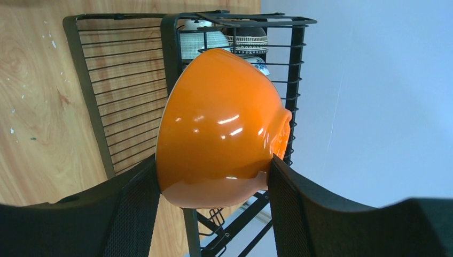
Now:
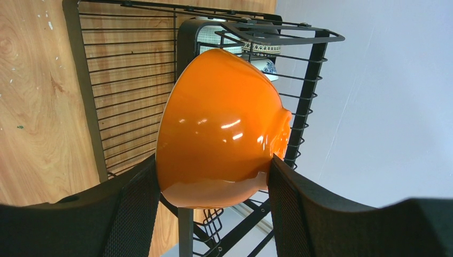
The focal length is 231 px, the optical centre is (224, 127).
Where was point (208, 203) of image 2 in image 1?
moved
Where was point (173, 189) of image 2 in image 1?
on the gripper
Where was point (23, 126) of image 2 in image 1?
[36, 138]
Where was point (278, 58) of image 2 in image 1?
[269, 57]
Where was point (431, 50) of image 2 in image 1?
[411, 28]
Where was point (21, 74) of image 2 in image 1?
[31, 89]
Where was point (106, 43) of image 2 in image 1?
[104, 55]
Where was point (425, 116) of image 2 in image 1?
[416, 92]
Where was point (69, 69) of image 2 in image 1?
[73, 82]
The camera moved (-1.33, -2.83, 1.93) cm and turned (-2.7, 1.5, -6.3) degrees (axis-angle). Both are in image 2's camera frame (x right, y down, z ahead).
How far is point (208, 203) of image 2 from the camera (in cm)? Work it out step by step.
Same point in image 1: it moved, so can't triangulate
Estimated depth: about 12.4 cm
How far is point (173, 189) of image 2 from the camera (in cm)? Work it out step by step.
Same point in image 1: it moves with the camera, so can't triangulate
Estimated depth: about 8.6 cm
